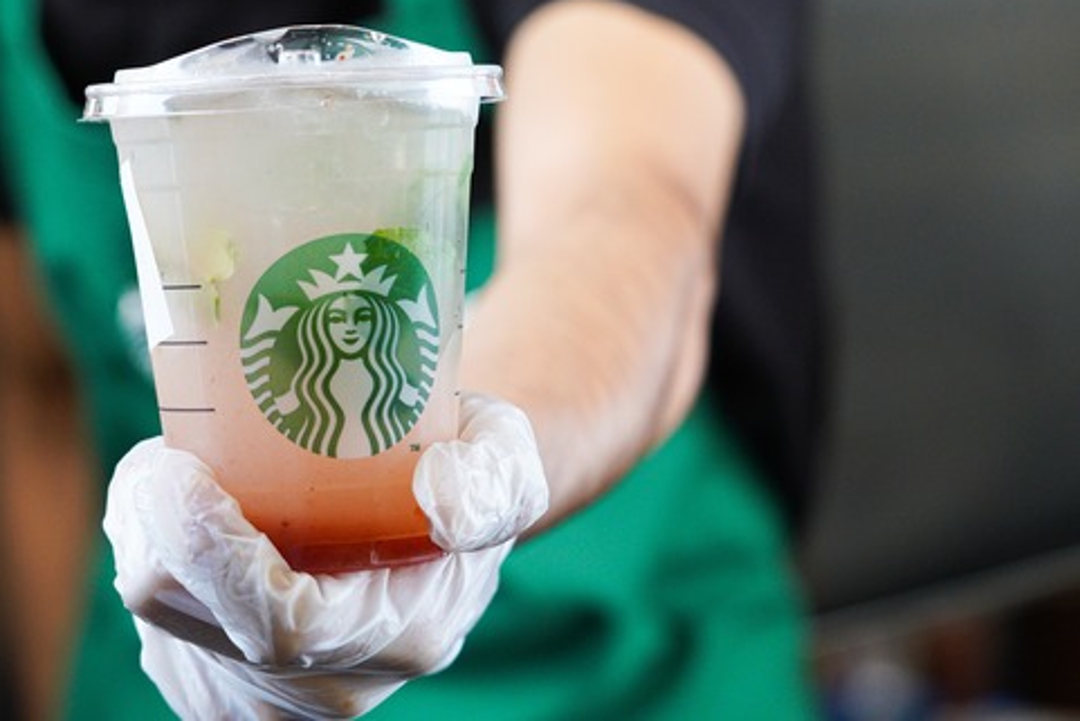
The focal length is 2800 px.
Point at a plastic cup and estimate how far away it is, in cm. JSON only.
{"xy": [304, 272], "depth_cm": 65.0}
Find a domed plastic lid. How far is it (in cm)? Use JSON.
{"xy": [290, 75], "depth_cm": 66.4}
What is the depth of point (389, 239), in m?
0.653
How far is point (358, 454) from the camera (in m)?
0.654
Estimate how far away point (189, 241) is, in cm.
66.6
